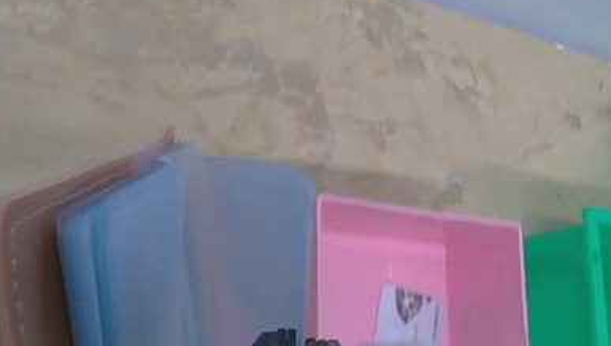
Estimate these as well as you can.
[request] Farther one, the point at x=181, y=278 or the point at x=381, y=149?
[reply] the point at x=381, y=149
[request] The card holder located at x=132, y=303 — depth?
[reply] about 153 millimeters
[request] What's the distance to the point at x=49, y=292 from the camera position?
[reply] about 140 millimeters
[request] Need depth of the point at x=551, y=262 from the camera.
[reply] about 476 millimeters
[request] What is the Euclidean distance between the point at x=381, y=149 and the card holder located at x=132, y=303?
[reply] about 341 millimeters
